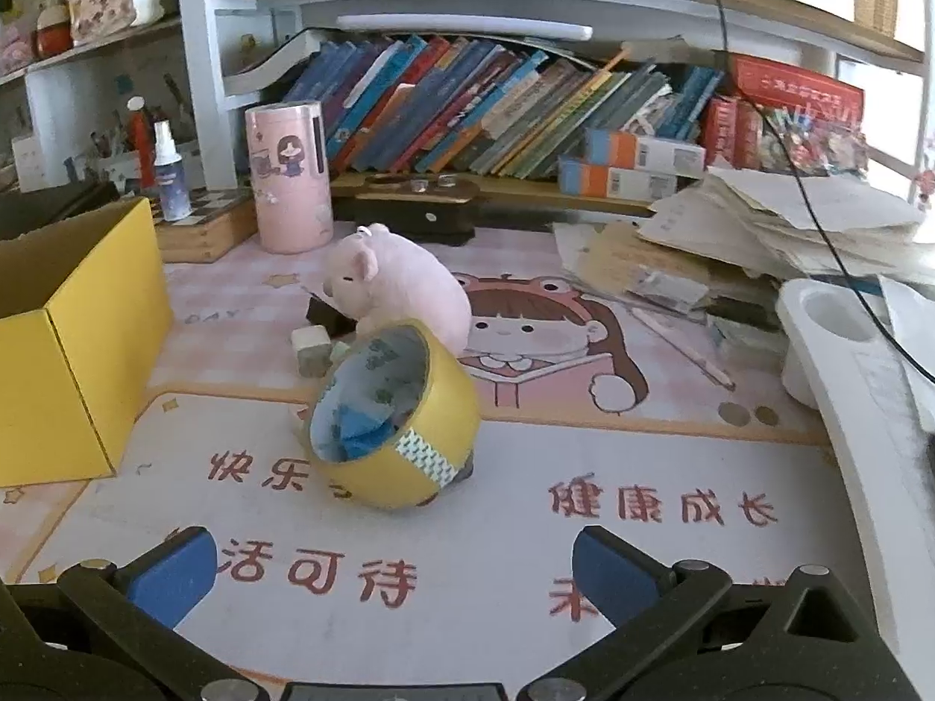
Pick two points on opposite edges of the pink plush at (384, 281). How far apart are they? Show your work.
Actual size ~ 9.7 cm
Endpoints: (326, 268), (468, 301)
Size in the image = sqrt((468 - 326)**2 + (301 - 268)**2) = 146 px
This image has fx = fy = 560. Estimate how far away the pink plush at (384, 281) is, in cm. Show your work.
Distance = focal length * actual size / size in the image = 560 * 9.7 / 146 = 37.2 cm
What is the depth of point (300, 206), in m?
0.561
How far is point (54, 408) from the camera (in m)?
0.277
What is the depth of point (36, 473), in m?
0.302
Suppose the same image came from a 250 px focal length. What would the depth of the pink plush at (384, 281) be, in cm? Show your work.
Distance = focal length * actual size / size in the image = 250 * 9.7 / 146 = 16.6 cm
